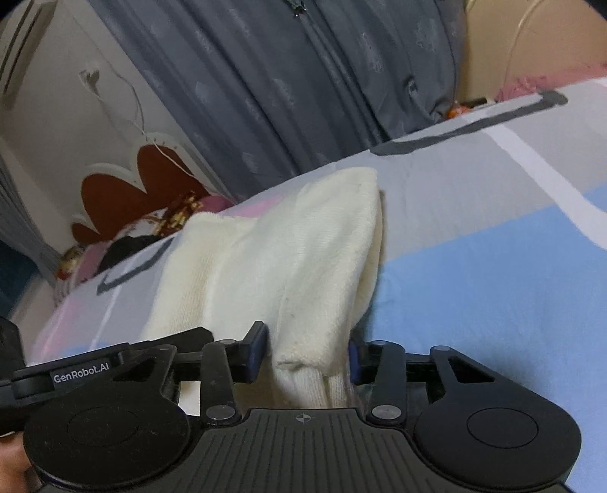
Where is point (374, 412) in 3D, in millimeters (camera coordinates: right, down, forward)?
(16, 35, 57)

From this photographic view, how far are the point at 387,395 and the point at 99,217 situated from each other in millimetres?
2045

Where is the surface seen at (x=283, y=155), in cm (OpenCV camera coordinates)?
(-8.7, -46.4, 115.8)

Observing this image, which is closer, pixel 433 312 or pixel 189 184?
pixel 433 312

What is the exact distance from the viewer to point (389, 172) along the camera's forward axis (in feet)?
0.818

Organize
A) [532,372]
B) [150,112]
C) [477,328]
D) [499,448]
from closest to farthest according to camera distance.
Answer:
[499,448], [532,372], [477,328], [150,112]

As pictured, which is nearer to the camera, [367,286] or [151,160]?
[367,286]

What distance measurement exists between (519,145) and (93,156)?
74.67 inches

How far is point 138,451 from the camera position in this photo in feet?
0.128

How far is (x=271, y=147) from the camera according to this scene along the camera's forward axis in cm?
113.0

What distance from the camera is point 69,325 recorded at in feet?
1.614

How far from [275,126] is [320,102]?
0.700 feet

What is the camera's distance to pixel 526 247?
0.427 feet

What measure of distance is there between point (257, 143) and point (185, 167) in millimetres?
429

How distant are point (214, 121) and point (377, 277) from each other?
113.1 centimetres

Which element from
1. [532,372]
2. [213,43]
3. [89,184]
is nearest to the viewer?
[532,372]

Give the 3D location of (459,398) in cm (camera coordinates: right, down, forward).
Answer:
(3.9, 3.4, 5.6)

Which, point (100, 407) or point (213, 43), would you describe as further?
point (213, 43)

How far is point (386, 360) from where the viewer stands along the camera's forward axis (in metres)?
0.078

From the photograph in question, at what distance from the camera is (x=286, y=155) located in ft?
3.821

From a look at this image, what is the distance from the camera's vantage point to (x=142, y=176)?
1.318 meters

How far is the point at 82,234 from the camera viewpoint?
5.364 feet

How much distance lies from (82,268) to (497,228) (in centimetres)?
180.8
